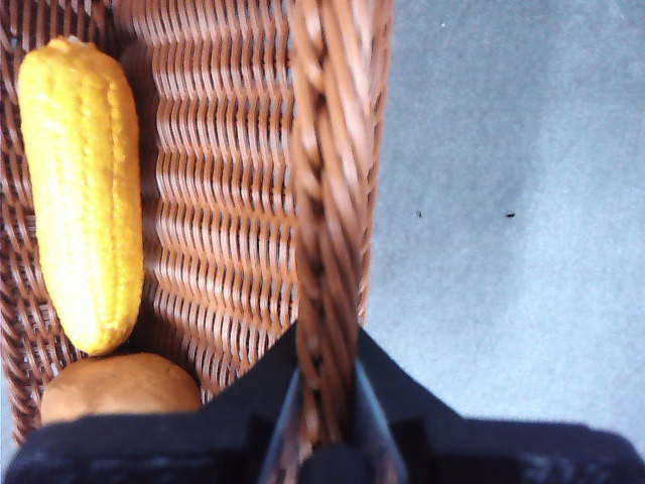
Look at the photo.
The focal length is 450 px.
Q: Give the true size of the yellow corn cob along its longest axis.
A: about 13.4 cm
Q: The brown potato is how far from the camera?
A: about 19.3 cm
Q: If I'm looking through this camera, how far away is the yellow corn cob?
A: about 18.6 cm
